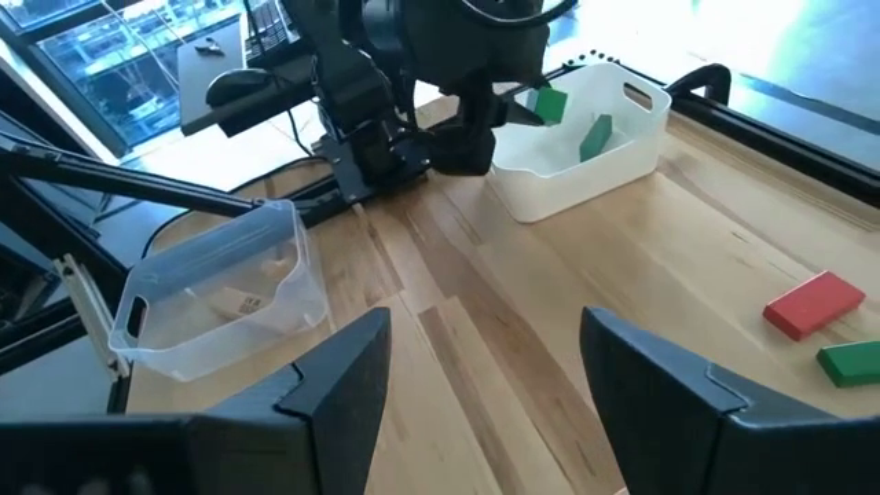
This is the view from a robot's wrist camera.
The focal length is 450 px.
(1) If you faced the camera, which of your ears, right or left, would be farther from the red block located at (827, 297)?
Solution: right
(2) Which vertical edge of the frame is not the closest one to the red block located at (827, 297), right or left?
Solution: left
